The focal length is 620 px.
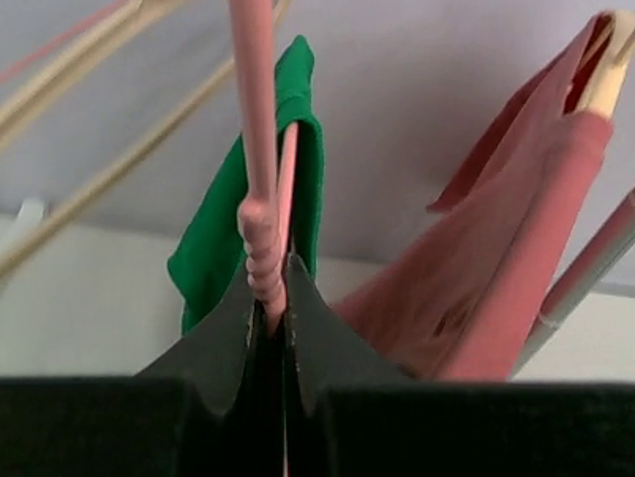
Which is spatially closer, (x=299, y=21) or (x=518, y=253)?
(x=518, y=253)

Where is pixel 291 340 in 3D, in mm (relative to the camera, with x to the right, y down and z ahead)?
(-4, 15, 94)

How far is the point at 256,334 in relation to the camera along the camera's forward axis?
98mm

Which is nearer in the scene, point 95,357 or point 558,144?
point 558,144

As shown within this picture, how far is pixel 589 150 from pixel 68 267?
596 millimetres

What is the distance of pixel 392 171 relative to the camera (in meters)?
0.707

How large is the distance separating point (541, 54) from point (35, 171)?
561mm

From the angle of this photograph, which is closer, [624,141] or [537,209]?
[537,209]

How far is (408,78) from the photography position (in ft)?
1.984

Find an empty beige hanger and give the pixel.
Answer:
(7,123)

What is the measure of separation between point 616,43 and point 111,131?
49.9 centimetres

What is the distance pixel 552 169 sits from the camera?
31.8 centimetres

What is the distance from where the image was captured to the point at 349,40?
0.567 meters

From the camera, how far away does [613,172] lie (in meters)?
0.719

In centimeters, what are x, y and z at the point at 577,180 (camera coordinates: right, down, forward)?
(12.7, -2.9, 30.7)

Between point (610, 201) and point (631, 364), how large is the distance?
8.35 inches

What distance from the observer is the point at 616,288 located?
88.3cm

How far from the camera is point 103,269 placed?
72.3 cm
